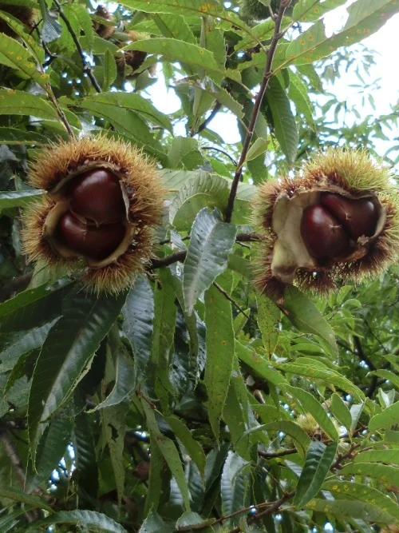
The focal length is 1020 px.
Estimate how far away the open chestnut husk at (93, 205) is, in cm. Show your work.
Opposite edges: (98, 134), (97, 292)
Physical span ≈ 7.7 cm
Span in pixels = √((98 - 97)² + (292 - 134)²) = 158 px
Depth = focal length · physical span / span in pixels = 1020 · 7.7 / 158 = 49.7 cm
